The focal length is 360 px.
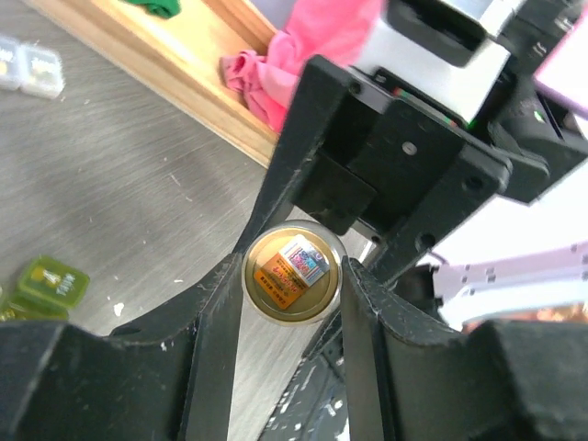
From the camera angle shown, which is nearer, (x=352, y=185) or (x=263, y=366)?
(x=263, y=366)

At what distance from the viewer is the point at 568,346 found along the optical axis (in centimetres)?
3.4

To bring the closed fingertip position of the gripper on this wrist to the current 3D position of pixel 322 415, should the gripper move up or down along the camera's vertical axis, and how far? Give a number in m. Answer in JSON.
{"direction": "down", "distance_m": 0.022}

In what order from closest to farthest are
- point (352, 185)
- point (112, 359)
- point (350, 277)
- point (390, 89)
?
point (112, 359) < point (350, 277) < point (390, 89) < point (352, 185)

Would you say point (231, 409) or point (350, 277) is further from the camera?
point (350, 277)

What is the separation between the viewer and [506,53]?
0.14 meters

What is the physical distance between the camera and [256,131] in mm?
466

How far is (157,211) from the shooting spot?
36.7cm

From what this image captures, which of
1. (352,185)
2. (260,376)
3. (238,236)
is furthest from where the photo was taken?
(238,236)

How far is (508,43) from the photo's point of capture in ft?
0.43

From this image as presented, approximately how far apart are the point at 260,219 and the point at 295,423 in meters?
0.33

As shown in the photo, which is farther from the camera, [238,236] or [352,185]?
[238,236]

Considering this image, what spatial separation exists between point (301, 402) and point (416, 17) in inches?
16.12

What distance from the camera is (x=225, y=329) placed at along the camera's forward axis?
0.242 ft

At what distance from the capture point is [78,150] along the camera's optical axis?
326mm

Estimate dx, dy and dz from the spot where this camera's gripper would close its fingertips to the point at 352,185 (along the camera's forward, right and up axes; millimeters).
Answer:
(49, 34, 37)

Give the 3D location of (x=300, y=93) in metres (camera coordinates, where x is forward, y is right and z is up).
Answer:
(0.162, 0.003, 0.058)

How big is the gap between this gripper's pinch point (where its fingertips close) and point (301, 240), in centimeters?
1.4

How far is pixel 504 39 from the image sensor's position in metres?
0.13

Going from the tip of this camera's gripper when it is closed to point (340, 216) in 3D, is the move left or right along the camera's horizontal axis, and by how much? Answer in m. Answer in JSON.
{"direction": "right", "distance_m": 0.030}

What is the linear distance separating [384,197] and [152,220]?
9.92 inches

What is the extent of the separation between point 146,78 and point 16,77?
135mm

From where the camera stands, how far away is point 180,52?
1.532 feet

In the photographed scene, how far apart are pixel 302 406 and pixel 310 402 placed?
1.3 cm

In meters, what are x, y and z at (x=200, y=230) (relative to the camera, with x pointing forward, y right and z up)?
(0.401, -0.104, -0.009)

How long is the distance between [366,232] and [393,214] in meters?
0.03

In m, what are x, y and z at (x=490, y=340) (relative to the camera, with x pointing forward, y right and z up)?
(0.035, 0.019, -0.012)
